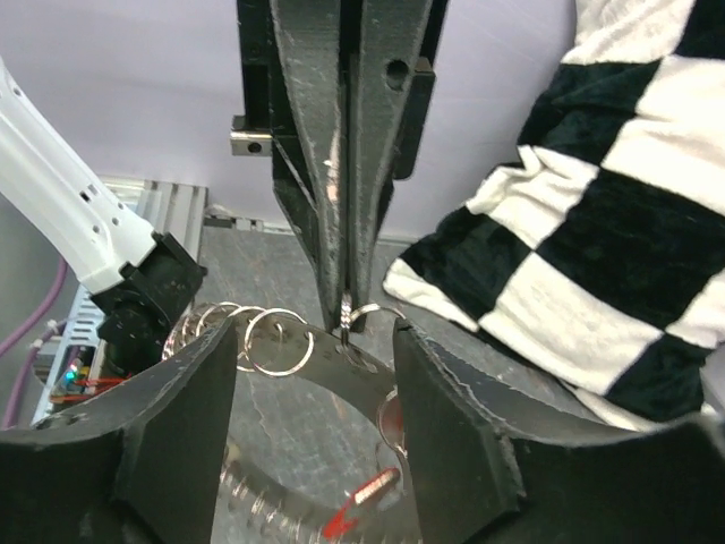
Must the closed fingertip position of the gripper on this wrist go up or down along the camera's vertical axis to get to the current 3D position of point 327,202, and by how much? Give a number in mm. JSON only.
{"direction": "up", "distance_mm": 39}

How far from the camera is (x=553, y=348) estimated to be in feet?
2.007

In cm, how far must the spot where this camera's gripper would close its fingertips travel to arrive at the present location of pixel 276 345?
2.0

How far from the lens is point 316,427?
0.501 meters

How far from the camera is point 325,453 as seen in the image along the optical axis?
0.482 meters

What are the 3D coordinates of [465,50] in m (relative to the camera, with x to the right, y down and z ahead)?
(0.131, -0.287, 0.646)

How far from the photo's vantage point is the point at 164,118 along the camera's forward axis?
0.642 metres

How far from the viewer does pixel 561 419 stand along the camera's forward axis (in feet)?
0.256

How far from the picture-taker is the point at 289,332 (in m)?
0.160

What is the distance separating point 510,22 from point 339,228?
595 mm

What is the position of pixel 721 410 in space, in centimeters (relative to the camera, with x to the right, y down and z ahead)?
(47.7, 18.6, 69.4)

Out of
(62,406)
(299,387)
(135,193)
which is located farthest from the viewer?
(135,193)

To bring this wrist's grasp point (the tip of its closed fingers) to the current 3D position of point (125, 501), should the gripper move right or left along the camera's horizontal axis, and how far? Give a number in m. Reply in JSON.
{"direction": "left", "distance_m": 0.019}

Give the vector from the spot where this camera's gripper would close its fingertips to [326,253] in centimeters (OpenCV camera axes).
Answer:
(0.3, -2.3, 0.5)

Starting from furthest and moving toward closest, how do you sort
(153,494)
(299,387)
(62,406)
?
(299,387) > (62,406) > (153,494)

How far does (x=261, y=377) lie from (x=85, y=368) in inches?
7.01

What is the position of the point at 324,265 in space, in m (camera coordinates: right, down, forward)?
(-0.012, -0.002, 0.155)

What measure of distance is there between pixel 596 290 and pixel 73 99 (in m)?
0.682

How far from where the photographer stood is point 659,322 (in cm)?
55.7

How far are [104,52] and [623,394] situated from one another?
0.745 m

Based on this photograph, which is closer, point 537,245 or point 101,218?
point 101,218

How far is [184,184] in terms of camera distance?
0.715 meters

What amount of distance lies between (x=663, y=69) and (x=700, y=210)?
149 millimetres

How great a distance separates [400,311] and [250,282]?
0.650 ft

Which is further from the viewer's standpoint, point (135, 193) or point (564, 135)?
point (135, 193)

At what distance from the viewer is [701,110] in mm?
519

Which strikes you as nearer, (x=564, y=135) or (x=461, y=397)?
(x=461, y=397)
